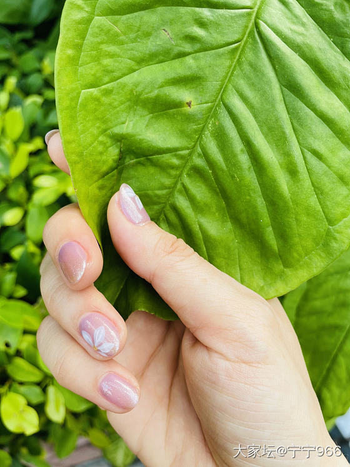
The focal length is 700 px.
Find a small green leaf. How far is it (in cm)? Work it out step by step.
Position in the image: (55, 405)
Edge pixels: (52, 385), (57, 422)
Span in pixels = √((57 - 52)² + (422 - 385)²) = 37 px
Actual span ≈ 2.4 cm
Distance = focal length · actual span / span in pixels = 700 · 2.4 / 37 = 45.4 cm
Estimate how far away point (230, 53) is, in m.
0.286
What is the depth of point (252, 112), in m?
0.290
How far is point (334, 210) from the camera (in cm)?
29.2
